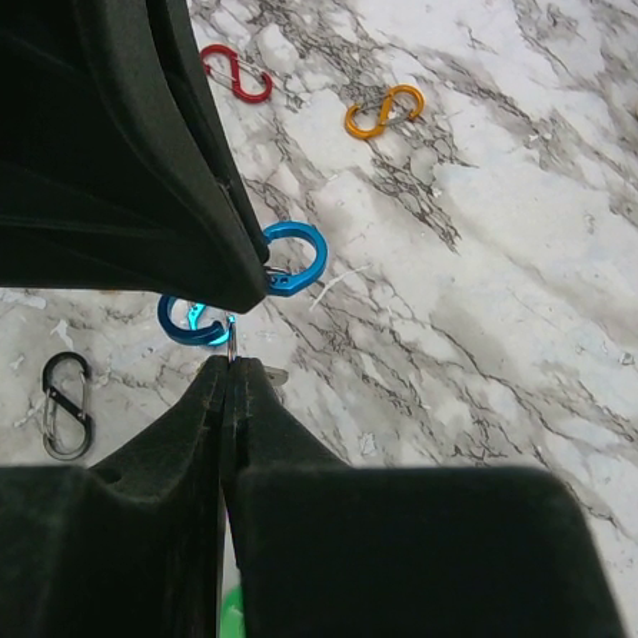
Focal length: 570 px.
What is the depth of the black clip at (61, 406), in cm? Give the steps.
Real size ~ 1.9 cm
Opposite edges: (45, 406), (85, 406)
Apparent size = 85 - 45 = 40 px
Distance = focal length * real size / apparent size = 570 * 1.9 / 40 = 27.1 cm
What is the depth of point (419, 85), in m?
0.34
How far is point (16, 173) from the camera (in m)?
0.11
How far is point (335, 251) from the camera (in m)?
0.30
